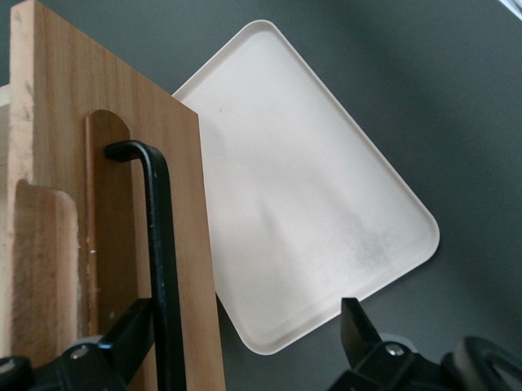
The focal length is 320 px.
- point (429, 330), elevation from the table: 0mm.
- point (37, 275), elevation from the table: 296mm.
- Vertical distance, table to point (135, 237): 249mm.
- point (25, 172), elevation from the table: 300mm.
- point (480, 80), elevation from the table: 0mm.
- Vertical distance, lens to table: 384mm.
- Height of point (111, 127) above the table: 258mm.
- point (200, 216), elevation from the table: 172mm.
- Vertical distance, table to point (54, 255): 289mm.
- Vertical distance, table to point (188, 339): 209mm.
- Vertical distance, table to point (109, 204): 265mm.
